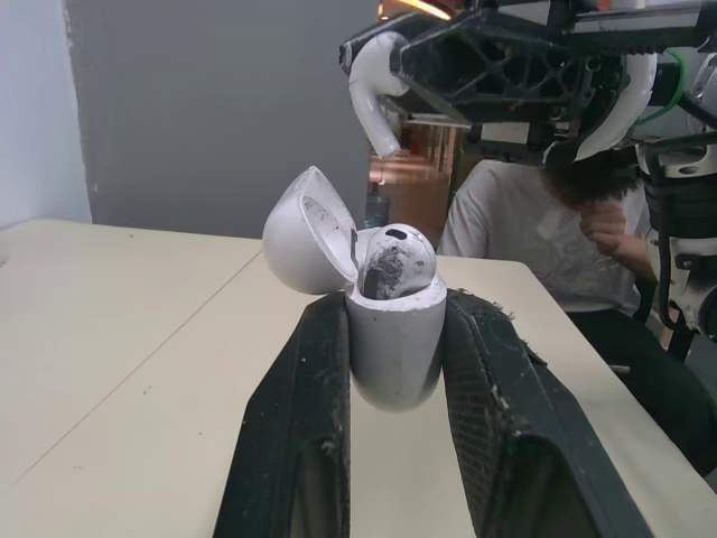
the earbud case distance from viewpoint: 85 millimeters
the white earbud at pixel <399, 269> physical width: 13 millimeters
